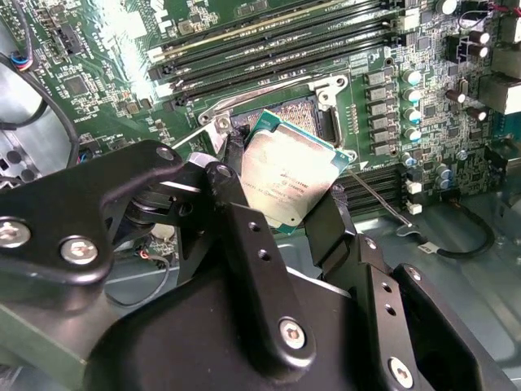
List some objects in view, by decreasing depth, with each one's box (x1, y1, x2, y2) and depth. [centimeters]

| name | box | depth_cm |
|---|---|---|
| black cable | [106, 255, 171, 309] | 26.6 |
| silver cylindrical capacitor | [436, 178, 450, 190] | 24.6 |
| silver cylindrical capacitor | [436, 164, 452, 179] | 24.0 |
| silver cylindrical capacitor | [401, 152, 417, 167] | 23.5 |
| silver cylindrical capacitor | [403, 128, 422, 142] | 22.3 |
| black cable | [436, 200, 496, 260] | 22.0 |
| black cable | [0, 54, 79, 167] | 21.5 |
| silver cylindrical capacitor | [466, 108, 488, 121] | 21.2 |
| green computer motherboard | [22, 0, 499, 198] | 21.1 |
| silver cylindrical capacitor | [445, 90, 466, 103] | 20.9 |
| silver cylindrical capacitor | [403, 88, 421, 104] | 20.9 |
| silver cylindrical capacitor | [468, 44, 489, 58] | 19.2 |
| black RAM slot | [149, 1, 381, 80] | 19.1 |
| silver cylindrical capacitor | [469, 31, 491, 45] | 18.8 |
| black cable | [12, 0, 33, 63] | 18.3 |

